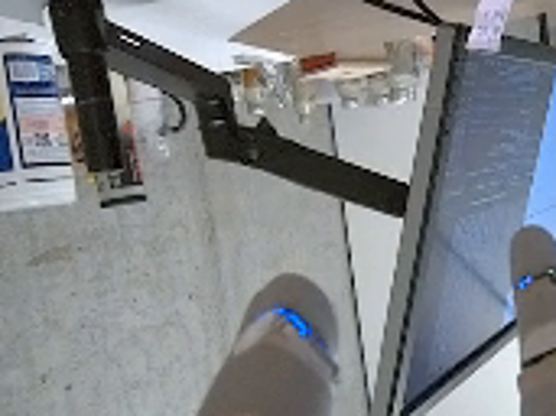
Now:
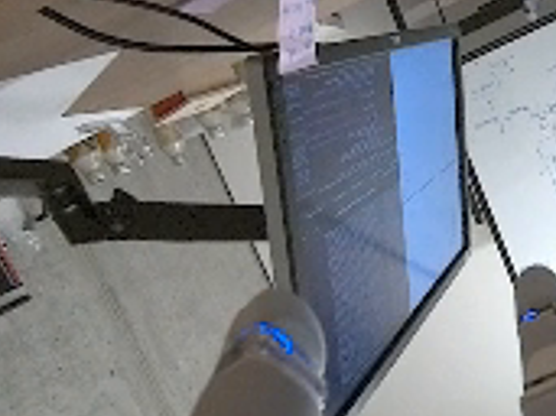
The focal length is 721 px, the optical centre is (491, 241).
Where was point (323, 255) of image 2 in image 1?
[448, 239]
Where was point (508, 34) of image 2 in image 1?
out of view
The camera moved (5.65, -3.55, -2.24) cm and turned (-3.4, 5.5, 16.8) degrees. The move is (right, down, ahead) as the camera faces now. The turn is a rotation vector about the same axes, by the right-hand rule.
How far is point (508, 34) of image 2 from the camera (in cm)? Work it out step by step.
Same point in image 1: out of view, so can't triangulate
Estimated depth ≈ 201.5 cm
